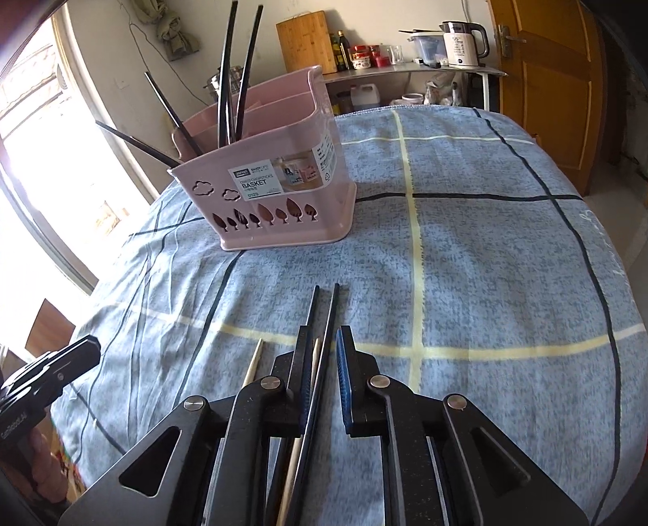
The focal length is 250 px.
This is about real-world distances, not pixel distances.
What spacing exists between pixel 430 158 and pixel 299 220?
18.1 centimetres

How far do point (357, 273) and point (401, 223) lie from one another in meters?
0.062

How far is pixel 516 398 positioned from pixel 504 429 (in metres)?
0.019

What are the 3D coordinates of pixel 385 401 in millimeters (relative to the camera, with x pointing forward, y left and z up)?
(69, -20, -41)

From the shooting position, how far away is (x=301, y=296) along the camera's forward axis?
189mm

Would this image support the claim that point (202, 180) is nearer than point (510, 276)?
No

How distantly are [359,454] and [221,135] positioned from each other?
0.226 meters

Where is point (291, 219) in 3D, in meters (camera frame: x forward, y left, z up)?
(0.216, 0.027, 0.046)

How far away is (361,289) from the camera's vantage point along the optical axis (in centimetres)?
17.6

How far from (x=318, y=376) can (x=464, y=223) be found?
0.166 metres

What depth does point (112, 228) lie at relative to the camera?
9.463ft

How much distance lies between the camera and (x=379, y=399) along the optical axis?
7.2 centimetres

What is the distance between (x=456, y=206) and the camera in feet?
0.652

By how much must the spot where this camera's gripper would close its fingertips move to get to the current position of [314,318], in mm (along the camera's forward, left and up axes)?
(44, 7, 4)

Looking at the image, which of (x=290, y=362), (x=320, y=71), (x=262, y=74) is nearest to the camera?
(x=290, y=362)

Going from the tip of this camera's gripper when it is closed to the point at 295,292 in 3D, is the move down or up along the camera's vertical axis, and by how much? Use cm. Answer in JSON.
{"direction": "up", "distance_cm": 2.0}

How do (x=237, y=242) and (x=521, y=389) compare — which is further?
(x=237, y=242)

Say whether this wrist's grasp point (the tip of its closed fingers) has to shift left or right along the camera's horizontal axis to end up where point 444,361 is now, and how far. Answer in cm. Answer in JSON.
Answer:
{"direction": "right", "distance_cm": 7.0}

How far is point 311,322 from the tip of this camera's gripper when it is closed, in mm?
43

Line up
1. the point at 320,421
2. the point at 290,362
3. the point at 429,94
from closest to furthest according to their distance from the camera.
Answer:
the point at 290,362, the point at 320,421, the point at 429,94

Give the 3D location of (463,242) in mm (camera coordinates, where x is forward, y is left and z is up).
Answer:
(171, -110, 22)

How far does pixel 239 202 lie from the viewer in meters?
0.205

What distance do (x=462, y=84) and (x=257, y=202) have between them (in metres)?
1.505

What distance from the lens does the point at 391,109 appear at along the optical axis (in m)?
0.399

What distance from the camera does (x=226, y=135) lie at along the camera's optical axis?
15.7 cm

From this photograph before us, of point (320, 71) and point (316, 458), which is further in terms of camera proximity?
point (320, 71)

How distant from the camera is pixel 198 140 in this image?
0.201 m
